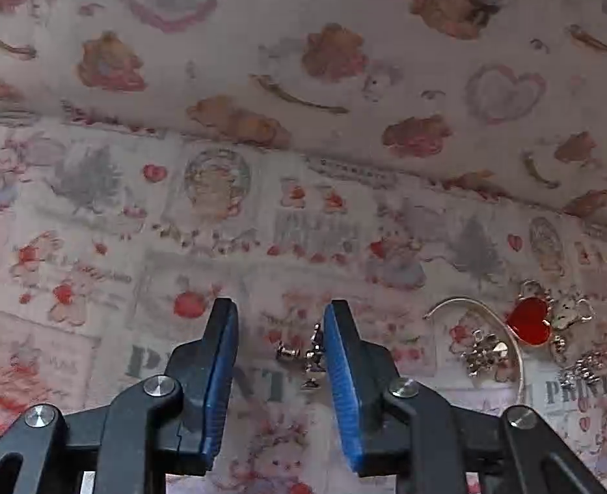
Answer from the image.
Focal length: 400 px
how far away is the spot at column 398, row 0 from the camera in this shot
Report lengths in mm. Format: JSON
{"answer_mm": 106}
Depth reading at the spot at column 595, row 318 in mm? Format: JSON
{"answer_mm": 178}
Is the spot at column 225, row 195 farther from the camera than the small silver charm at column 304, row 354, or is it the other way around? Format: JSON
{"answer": "spot at column 225, row 195"}
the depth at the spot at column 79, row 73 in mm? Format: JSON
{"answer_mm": 132}
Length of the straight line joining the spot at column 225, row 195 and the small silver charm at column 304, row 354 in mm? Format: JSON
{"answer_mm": 69}
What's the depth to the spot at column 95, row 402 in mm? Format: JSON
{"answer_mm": 109}
